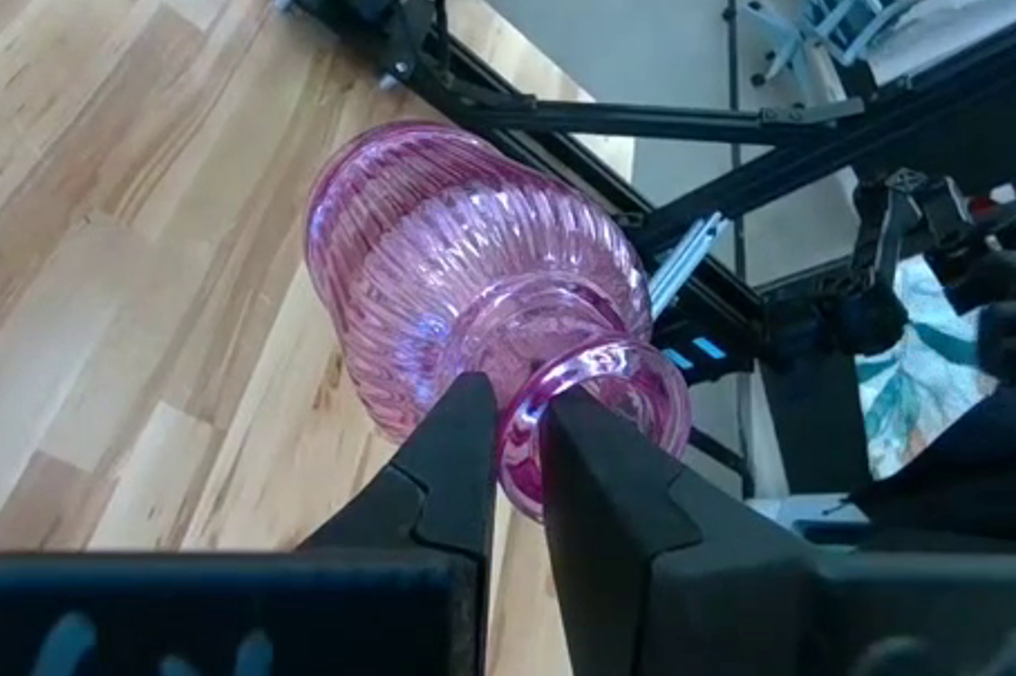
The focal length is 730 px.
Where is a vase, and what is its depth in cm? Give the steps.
Location: (475, 267)
Edge pixels: (350, 372), (628, 243)
Size in the image = sqrt((628 - 350)^2 + (372 - 243)^2) = 306 px
Real size: about 5.6 cm
Depth = focal length * real size / size in the image = 730 * 5.6 / 306 = 13.4 cm
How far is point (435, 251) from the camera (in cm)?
12.7
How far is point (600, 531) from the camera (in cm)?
7.0
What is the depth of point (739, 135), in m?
0.620
